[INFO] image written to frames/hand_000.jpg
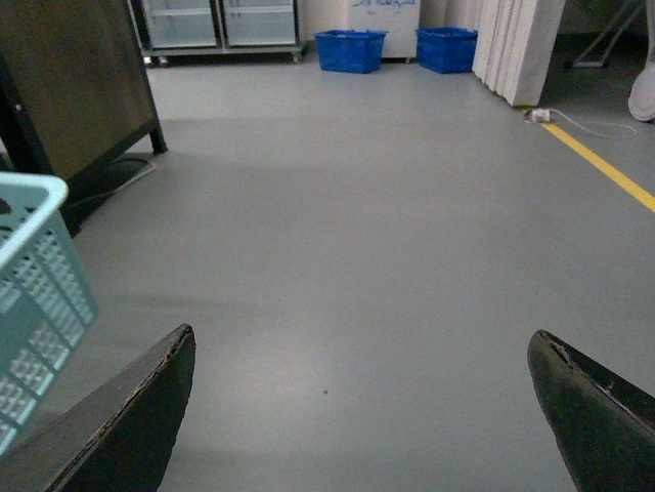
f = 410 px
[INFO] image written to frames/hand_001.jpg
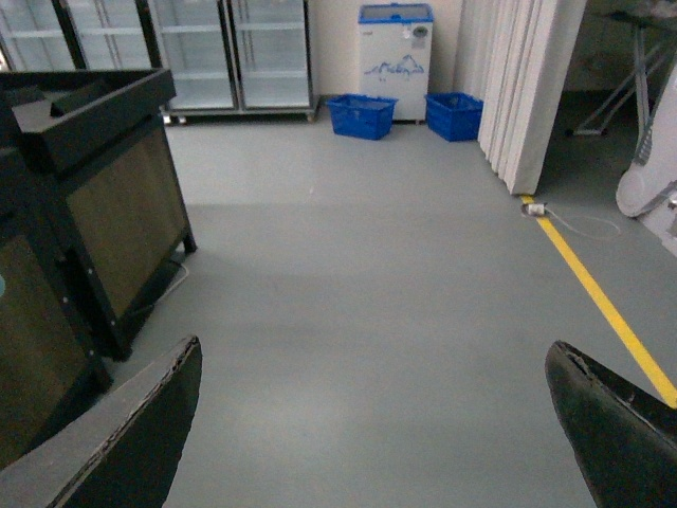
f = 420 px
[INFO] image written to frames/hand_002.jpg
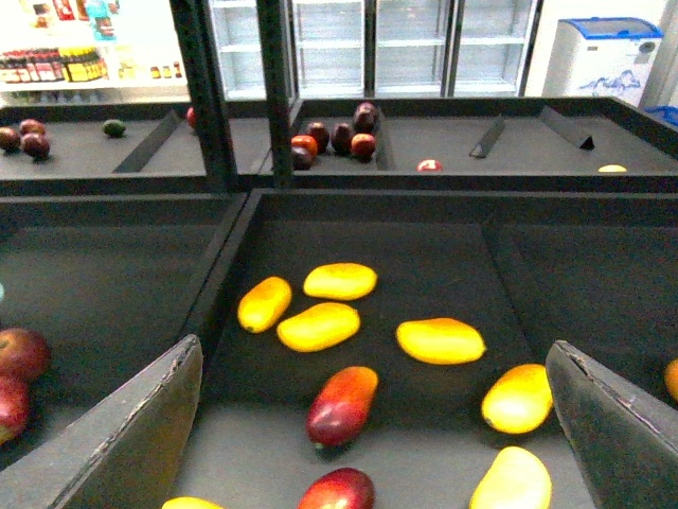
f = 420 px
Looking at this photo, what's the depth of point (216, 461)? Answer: 49.7 cm.
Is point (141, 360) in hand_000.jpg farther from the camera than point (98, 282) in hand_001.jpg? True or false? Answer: False.
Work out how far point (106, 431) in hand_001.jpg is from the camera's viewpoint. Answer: 6.8 cm.
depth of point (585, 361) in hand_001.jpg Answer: 8.8 cm.
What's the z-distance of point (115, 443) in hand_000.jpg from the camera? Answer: 6.9 cm.
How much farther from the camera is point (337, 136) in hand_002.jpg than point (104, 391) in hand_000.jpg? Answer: 116.0 cm.
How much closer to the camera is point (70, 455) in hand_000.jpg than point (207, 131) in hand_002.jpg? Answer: 80.4 cm.
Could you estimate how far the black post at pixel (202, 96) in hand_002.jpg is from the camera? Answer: 82.4 cm.
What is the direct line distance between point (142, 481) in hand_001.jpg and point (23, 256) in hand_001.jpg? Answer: 103.0 cm.
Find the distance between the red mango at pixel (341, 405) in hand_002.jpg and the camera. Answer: 50.6 cm.
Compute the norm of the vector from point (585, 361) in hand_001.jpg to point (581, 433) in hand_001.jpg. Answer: 1.5 cm.
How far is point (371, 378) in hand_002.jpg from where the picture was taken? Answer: 56.1 cm.
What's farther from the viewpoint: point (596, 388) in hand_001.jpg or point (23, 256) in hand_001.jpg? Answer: Point (23, 256) in hand_001.jpg.
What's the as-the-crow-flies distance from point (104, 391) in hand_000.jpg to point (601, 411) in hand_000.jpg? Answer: 9.3 cm.
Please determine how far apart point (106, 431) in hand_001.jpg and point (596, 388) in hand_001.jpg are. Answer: 9.0 cm.
